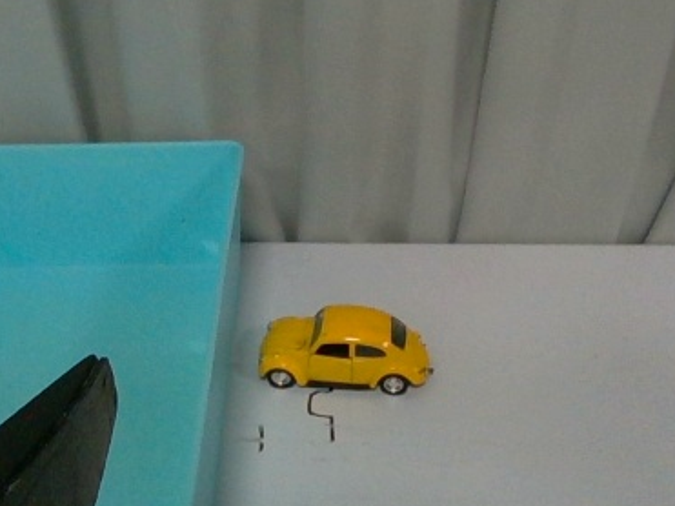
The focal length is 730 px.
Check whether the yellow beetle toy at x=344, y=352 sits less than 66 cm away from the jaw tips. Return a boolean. true
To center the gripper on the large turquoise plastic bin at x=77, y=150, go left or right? Easy: left.
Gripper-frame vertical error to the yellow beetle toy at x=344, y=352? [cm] Move 22.3 cm down.
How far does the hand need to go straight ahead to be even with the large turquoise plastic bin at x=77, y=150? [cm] 37.8 cm in the pointing direction.
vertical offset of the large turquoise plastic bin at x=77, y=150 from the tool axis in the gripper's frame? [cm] Move the gripper 14.6 cm down.
